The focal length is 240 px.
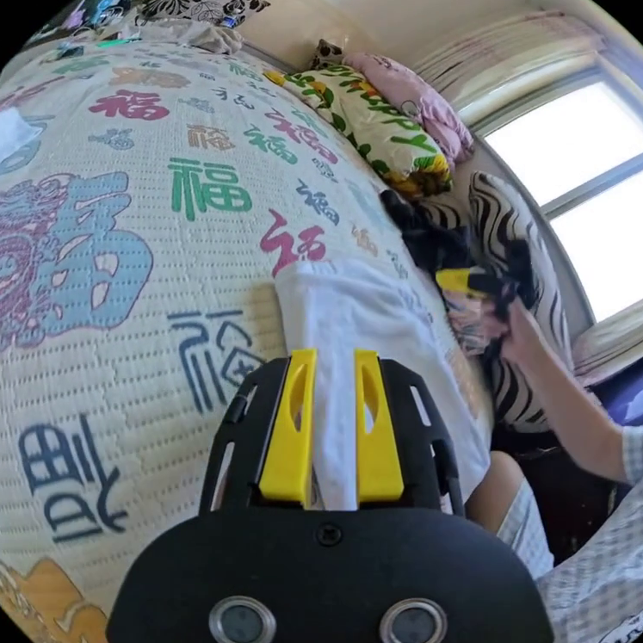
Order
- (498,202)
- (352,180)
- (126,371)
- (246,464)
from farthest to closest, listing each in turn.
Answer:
(498,202) > (352,180) > (126,371) > (246,464)

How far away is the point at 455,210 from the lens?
38.69 inches

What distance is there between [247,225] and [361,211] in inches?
13.31

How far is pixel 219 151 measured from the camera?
294mm

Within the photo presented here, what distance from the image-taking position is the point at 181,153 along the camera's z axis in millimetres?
245

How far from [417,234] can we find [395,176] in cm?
44.1

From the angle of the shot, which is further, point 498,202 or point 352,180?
point 498,202

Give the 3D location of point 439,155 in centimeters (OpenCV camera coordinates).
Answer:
(50.6, -75.6, 86.5)

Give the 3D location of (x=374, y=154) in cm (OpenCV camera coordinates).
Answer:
(20.8, -71.0, 88.0)

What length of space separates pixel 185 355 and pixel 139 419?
5.7 cm

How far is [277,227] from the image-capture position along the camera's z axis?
291mm

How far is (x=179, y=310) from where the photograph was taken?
17.3 cm

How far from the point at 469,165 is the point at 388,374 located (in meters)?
1.616

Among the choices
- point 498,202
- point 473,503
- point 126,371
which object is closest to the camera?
point 126,371

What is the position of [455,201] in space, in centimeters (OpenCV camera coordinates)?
(64.6, -60.5, 100.8)

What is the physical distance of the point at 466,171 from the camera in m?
1.101

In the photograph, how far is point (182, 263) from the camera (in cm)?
19.2

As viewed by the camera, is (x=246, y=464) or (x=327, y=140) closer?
(x=246, y=464)

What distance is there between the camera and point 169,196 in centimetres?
21.0

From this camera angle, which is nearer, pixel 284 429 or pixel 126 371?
pixel 284 429

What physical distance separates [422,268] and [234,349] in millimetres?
592

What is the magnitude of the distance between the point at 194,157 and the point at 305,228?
18.5 centimetres

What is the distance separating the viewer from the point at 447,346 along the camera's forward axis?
1.714 feet
